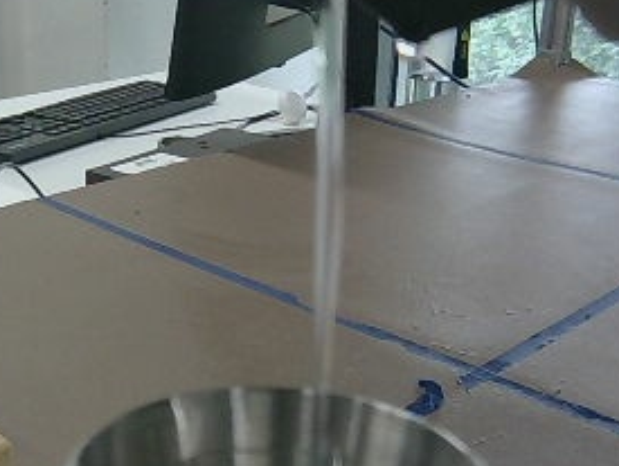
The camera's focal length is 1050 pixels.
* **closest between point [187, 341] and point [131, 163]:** point [187, 341]
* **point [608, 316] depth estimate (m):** 0.65
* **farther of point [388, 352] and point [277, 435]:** point [388, 352]
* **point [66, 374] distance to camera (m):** 0.54
